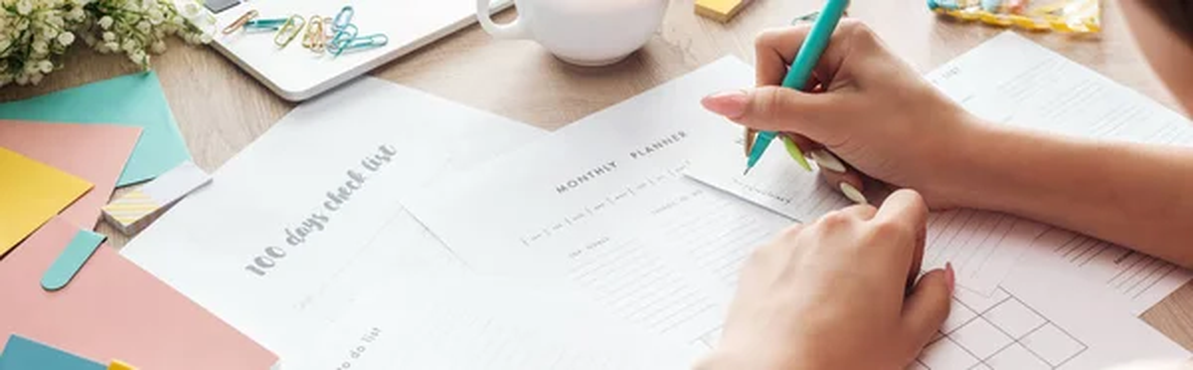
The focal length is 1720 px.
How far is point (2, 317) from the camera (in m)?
0.678
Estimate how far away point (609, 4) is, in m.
0.754
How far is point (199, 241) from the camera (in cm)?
71.0
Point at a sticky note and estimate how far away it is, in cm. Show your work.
Location: (154, 197)
Endpoints: (108, 221), (201, 170)
Span in the image = sqrt((201 - 108)^2 + (221 - 170)^2) = 106 px
Actual span: about 4.5 cm
Distance = focal length * actual span / span in the image = 1720 * 4.5 / 106 = 73.0 cm
